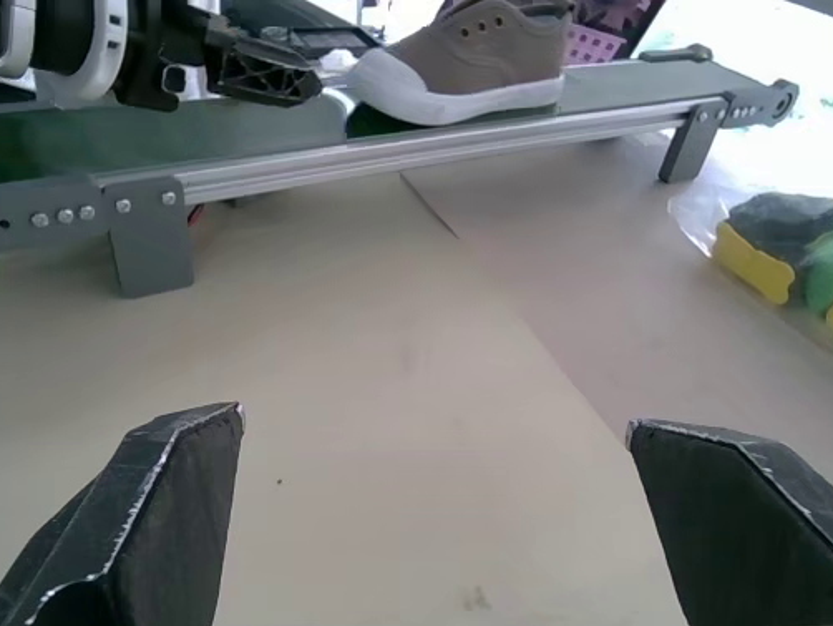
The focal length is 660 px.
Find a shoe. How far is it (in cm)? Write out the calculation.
Position in the image: (490, 57)
Opposite edges: (348, 83), (565, 42)
Apparent size = √((565 - 348)² + (83 - 42)²) = 221 px
Actual size ≈ 13.8 cm
Depth = focal length × actual size / apparent size = 660 × 13.8 / 221 = 41.2 cm
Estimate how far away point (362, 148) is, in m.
0.365
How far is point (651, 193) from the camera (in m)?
0.555
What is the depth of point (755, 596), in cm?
7.3
